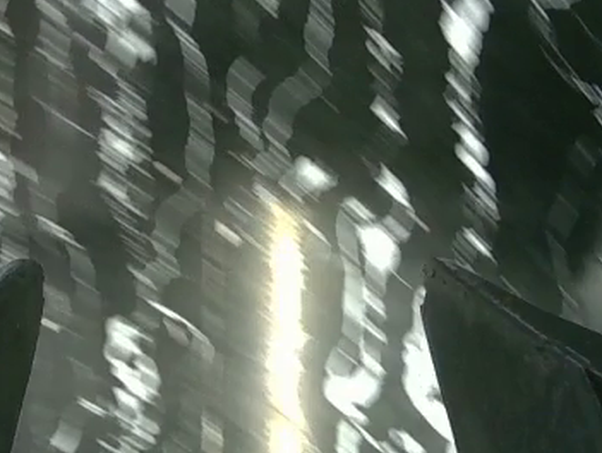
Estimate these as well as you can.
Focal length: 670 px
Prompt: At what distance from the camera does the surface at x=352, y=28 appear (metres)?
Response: Looks like 0.325 m.

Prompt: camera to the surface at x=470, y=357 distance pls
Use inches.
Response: 4.9 in or so.

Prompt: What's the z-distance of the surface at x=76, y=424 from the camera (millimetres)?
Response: It's roughly 400 mm from the lens.

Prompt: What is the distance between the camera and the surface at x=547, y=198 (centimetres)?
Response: Its depth is about 30.6 cm.

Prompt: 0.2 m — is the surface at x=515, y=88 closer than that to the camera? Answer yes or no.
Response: No

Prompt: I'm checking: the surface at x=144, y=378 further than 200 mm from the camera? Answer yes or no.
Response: Yes

